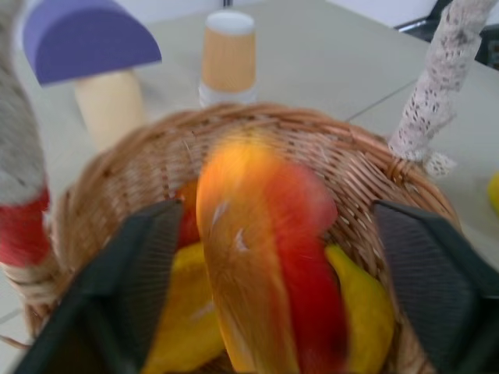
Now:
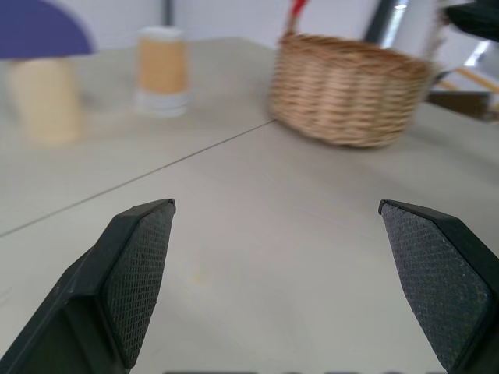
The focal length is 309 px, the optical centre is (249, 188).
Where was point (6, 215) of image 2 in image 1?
hidden
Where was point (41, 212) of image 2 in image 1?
hidden
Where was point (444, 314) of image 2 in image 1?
on the gripper
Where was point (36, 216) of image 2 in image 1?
hidden
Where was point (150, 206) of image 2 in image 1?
on the gripper
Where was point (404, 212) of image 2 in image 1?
on the gripper
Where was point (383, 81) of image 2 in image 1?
out of view
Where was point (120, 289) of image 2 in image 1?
on the gripper
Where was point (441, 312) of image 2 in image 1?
on the gripper
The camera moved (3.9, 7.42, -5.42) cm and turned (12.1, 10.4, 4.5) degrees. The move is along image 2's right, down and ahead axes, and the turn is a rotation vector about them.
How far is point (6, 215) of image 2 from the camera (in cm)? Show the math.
In image 1: hidden, so can't triangulate
Depth by eye ≈ 23.6 cm
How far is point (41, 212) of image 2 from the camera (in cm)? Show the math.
In image 1: hidden, so can't triangulate
Depth by eye ≈ 24.3 cm
